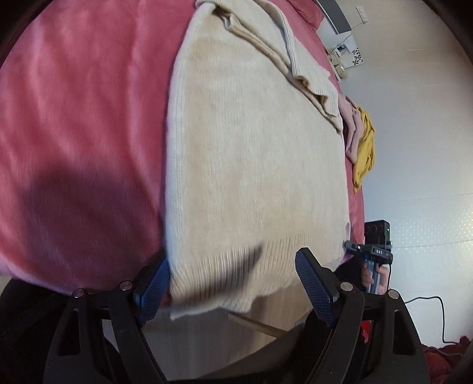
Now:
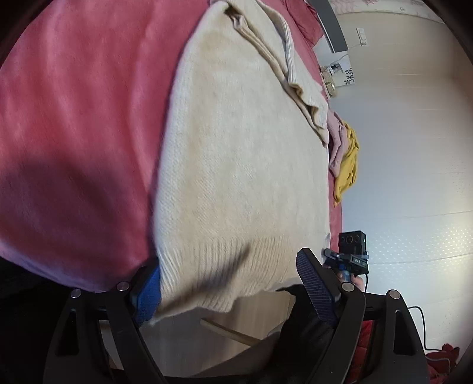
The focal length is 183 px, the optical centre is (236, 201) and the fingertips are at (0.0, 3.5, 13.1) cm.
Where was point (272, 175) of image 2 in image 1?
[282, 177]
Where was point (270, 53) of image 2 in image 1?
[269, 47]
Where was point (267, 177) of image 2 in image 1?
[278, 180]
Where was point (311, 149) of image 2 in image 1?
[323, 140]
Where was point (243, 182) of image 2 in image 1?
[252, 190]
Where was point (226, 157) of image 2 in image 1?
[232, 168]
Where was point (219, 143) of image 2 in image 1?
[223, 156]
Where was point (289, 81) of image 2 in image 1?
[293, 73]
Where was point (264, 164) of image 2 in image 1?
[273, 167]
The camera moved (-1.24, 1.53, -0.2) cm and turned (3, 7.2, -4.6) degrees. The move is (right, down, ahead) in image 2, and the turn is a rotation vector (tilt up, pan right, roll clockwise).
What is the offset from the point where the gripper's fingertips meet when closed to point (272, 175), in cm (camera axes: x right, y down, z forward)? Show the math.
Match in image 1: (282, 177)
Lens distortion: small
With the camera's turn undone = (282, 177) rotated by (-3, -7.2, 4.6) degrees = (259, 190)
Shift in y = 190 - 175 = 15 px
Pixels from centre = 190 - 201 = -11 px
Depth = (focal length · move down - pixels from centre · move ahead) / shift = (183 · 1.53 - (-11) · (-0.2)) / 15 = (279.99 - 2.2) / 15 = 277.79 / 15 = 18.5 cm
Right of the camera = (x - centre x) · depth / focal length = (272 - 236) · 18.5 / 183 = 3.6 cm
Down from the camera = (y - centre y) · depth / focal length = (175 - 201) · 18.5 / 183 = -2.6 cm
Offset = (right, down, depth) - fingertips = (3.6, -2.6, 18.5) - (0.0, 3.5, 13.1) = (3.6, -6.1, 5.4) cm
Is that point where the fingertips would close? no
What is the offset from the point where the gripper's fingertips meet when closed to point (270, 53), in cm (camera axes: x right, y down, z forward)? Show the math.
Match in image 1: (269, 47)
Lens distortion: too large to triangulate
Depth by eye ≈ 19.1 cm
Right of the camera ≈ 4.9 cm
Down from the camera ≈ -20.9 cm
Offset = (right, down, depth) - fingertips = (4.9, -20.9, 19.1) - (0.0, 3.5, 13.1) = (4.9, -24.4, 6.0) cm
Is that point where the fingertips would close? no
